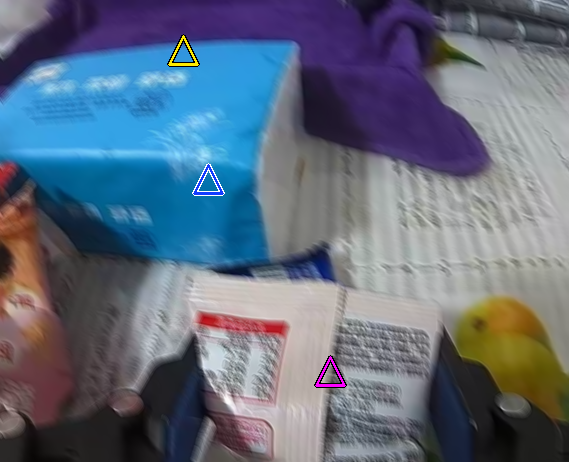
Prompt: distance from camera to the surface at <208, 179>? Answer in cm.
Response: About 12.8 centimetres.

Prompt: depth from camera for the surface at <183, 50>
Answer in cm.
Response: Around 16.8 centimetres.

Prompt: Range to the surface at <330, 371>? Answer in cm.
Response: I'd say 8.7 centimetres.

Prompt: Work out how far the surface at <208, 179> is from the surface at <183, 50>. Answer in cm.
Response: ~7.8 centimetres

